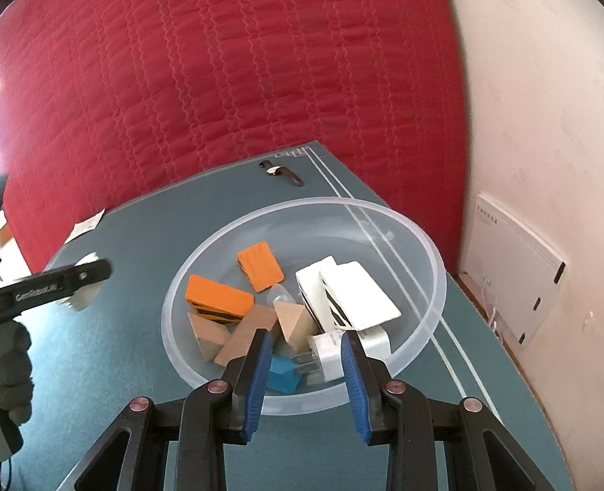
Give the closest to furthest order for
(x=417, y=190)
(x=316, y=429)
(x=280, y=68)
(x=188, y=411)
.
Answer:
(x=188, y=411) < (x=316, y=429) < (x=280, y=68) < (x=417, y=190)

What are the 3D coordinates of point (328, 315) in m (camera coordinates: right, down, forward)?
(0.018, 0.048, 0.175)

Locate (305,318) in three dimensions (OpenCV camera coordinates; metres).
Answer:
(0.002, 0.047, 0.168)

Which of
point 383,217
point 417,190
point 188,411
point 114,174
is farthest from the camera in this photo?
point 417,190

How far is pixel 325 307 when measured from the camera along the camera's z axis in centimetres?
17.7

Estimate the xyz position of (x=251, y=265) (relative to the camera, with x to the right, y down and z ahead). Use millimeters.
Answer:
(-47, 18, 242)

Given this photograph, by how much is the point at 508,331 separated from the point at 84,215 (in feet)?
4.71

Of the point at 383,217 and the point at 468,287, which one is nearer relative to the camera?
the point at 383,217

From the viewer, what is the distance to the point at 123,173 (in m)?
0.60

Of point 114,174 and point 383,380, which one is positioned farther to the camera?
point 114,174

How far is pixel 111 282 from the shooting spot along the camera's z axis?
1.032 feet

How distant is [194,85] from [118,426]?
0.69 metres

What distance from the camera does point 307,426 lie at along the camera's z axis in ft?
0.44

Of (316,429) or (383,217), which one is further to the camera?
(383,217)

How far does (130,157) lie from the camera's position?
585 mm

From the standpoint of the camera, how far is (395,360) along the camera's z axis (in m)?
0.13

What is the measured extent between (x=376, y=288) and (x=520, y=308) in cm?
77.4

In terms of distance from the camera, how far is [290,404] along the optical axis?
0.386 ft

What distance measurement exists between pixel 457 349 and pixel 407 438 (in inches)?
5.38

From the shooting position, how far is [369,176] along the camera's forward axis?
71.7 centimetres

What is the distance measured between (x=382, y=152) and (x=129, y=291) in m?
0.68

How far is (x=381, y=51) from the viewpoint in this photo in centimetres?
53.4

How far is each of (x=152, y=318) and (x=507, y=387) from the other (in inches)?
12.58
